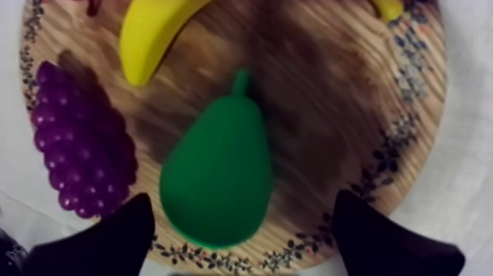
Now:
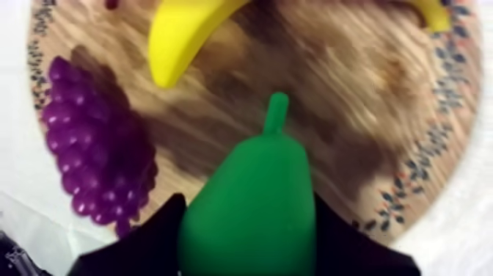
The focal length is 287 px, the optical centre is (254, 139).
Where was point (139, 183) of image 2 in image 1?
[119, 177]
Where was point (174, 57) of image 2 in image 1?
[141, 58]
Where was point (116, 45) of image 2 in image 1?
[97, 48]
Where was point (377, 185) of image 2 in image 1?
[345, 177]
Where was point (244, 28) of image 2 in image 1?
[207, 28]
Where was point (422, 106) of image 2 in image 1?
[384, 96]
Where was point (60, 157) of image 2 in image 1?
[46, 155]
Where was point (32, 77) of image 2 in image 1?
[24, 80]
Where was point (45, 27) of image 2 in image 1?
[35, 34]
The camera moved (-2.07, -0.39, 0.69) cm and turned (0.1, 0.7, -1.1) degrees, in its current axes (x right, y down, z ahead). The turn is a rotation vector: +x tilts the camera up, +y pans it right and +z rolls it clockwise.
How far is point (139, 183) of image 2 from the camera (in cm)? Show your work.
Match in image 1: (119, 177)
Lens distortion: too large to triangulate
Depth ≈ 16.1 cm
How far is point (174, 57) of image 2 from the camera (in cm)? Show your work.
Match in image 1: (141, 58)
Lens distortion: too large to triangulate
Depth ≈ 12.3 cm
